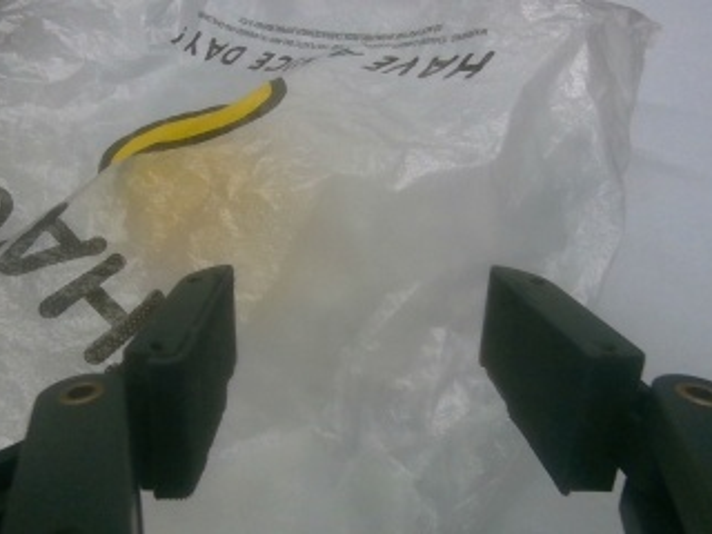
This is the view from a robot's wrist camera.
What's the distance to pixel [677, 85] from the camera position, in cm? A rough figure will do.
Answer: Pixel [677, 85] sits about 28cm away.
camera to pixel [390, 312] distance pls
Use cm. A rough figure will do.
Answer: Around 18cm.
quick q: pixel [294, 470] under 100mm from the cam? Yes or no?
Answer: No
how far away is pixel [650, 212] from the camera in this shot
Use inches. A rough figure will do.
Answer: It's about 9in away.
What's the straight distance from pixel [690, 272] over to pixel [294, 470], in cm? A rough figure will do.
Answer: It's about 17cm.
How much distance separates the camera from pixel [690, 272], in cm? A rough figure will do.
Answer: 20cm.
